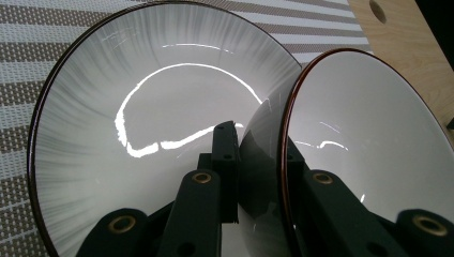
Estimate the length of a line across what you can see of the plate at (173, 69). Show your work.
True size ≈ 14.9 cm
Edges: (32, 204), (238, 17)
Size in pixels = √((238 - 32)² + (204 - 17)²) = 278 px
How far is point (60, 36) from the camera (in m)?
0.13
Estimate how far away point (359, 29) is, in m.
0.33
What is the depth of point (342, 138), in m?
0.17
